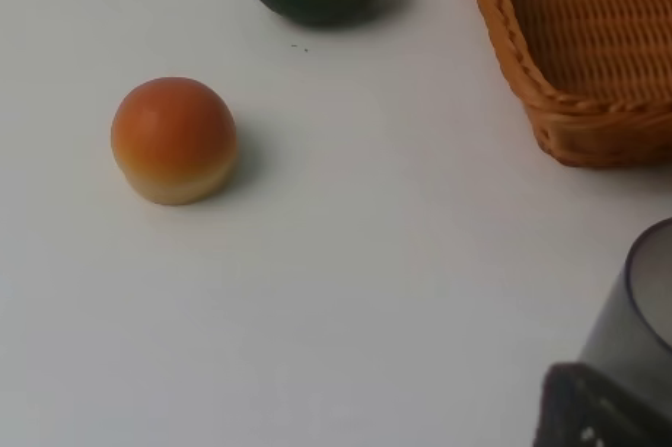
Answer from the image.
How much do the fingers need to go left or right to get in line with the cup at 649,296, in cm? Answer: The left-right offset of the cup at 649,296 with respect to the end effector is 15.8 cm to the right.
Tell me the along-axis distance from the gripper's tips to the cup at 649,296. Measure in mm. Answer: The along-axis distance from the fingertips to the cup at 649,296 works out to 189 mm.
